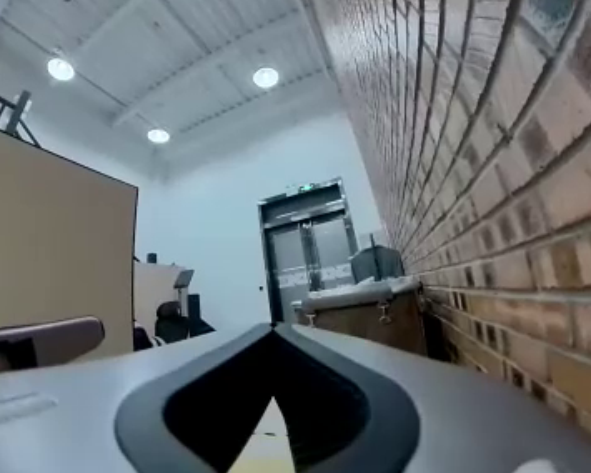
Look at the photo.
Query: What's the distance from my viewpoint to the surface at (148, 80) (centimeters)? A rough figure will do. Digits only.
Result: 416
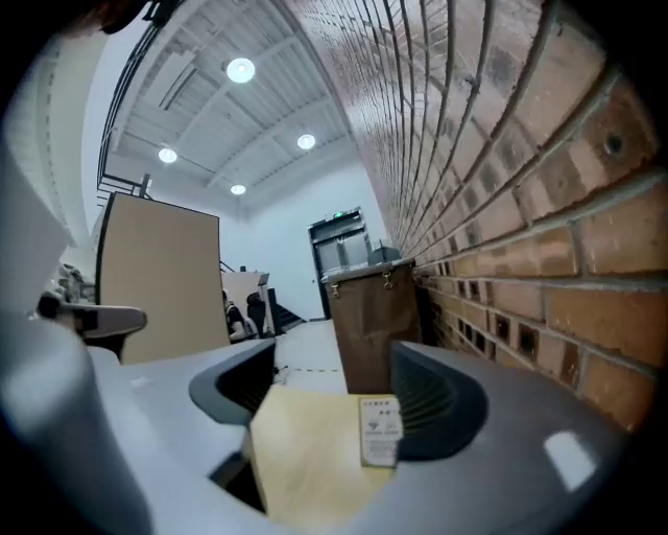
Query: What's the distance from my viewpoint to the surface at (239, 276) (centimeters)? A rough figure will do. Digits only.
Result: 331
